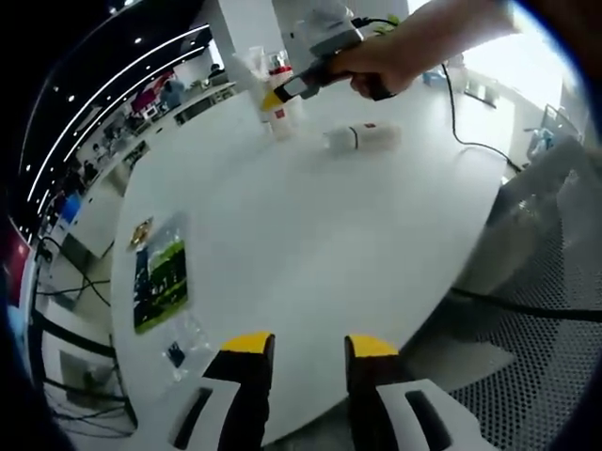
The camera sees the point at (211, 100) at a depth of 1984 mm.
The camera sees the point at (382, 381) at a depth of 61 mm.
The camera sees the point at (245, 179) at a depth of 266 mm.
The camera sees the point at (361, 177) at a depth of 224 mm.
